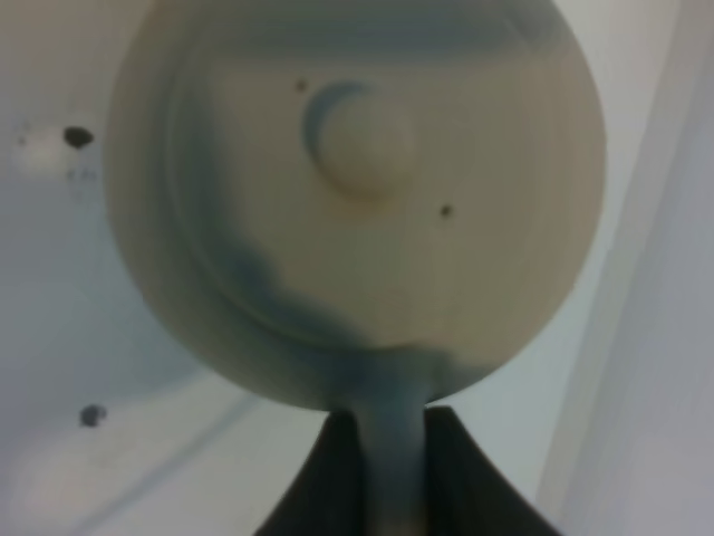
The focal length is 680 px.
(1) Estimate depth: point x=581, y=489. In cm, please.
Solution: That's 51.8 centimetres.
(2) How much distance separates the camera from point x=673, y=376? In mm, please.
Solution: The depth is 454 millimetres.
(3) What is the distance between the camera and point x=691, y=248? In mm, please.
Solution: 430 millimetres or so.
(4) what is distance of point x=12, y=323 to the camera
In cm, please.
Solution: Roughly 17.5 centimetres.
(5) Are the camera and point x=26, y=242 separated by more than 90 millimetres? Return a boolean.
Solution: True
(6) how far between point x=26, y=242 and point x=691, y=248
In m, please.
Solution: Around 0.390 metres, point to point.
